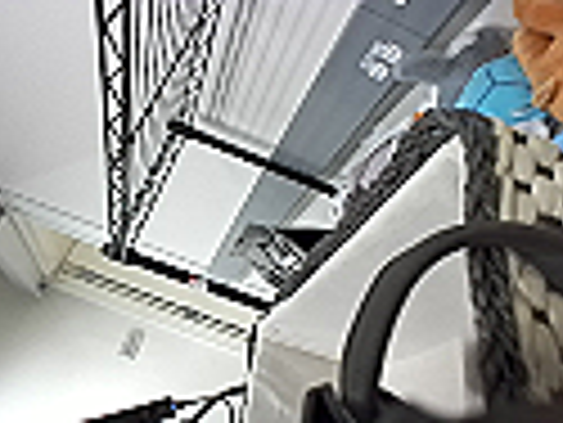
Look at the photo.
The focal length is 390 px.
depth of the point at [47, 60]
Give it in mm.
~903 millimetres
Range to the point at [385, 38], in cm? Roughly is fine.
~60 centimetres
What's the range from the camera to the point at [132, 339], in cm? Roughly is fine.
~265 centimetres
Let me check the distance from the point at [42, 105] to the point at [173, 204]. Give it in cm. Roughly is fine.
~46 centimetres
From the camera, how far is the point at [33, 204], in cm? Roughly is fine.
~158 centimetres
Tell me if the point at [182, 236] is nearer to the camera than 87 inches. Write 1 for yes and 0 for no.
1
